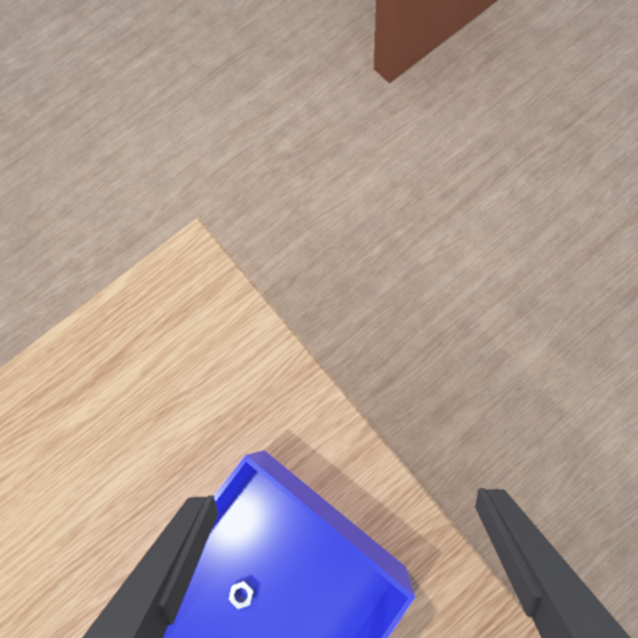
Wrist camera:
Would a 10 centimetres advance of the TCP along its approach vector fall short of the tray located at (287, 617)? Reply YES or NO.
NO.
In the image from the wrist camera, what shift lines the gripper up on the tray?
Left 4.1 centimetres, then down 18.3 centimetres.
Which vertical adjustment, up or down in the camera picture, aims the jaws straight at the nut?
Down.
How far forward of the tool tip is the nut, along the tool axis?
Approximately 6.9 centimetres.
